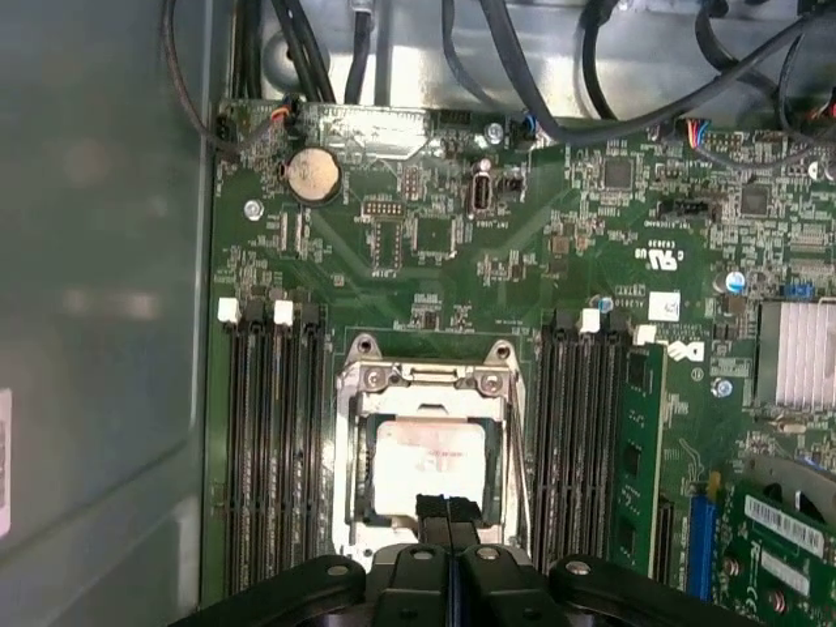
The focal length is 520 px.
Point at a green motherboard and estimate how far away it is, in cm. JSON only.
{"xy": [608, 274], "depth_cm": 21.4}
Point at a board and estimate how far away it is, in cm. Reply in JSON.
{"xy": [631, 227], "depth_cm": 21.4}
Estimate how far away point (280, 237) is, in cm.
20.9
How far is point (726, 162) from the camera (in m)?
0.199
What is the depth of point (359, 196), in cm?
20.9
